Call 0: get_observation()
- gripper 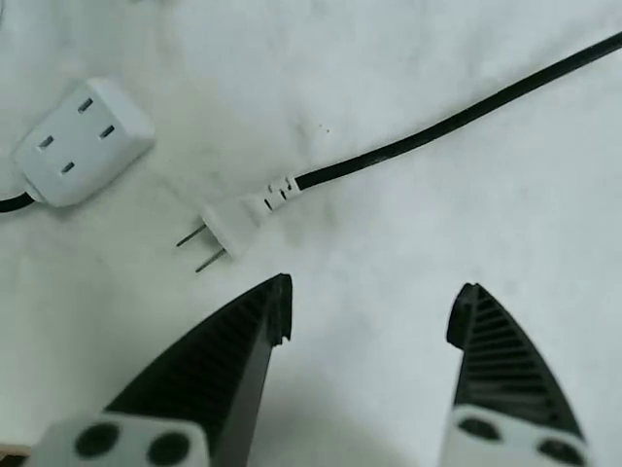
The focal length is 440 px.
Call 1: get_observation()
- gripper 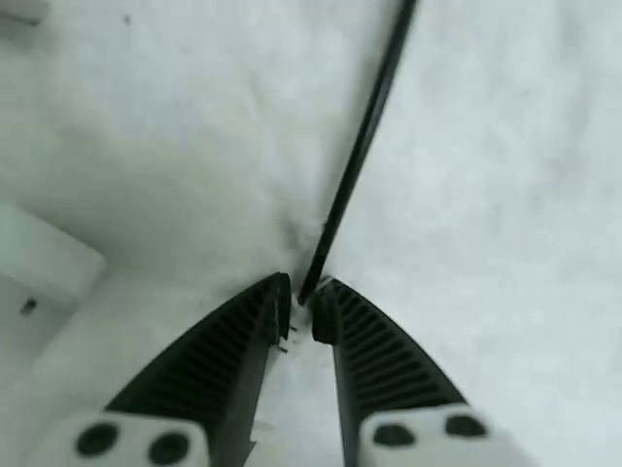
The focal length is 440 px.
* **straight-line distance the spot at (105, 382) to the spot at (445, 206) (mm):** 133
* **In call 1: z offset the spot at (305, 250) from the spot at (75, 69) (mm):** 26
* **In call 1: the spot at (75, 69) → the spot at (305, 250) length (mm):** 79
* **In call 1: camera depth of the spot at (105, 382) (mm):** 160
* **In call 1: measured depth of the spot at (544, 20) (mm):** 108
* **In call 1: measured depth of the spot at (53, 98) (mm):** 115
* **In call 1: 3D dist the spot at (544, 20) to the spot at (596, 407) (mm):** 137
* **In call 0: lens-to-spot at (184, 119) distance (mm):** 178
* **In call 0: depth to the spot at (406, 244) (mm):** 171
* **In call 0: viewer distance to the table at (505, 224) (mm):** 163
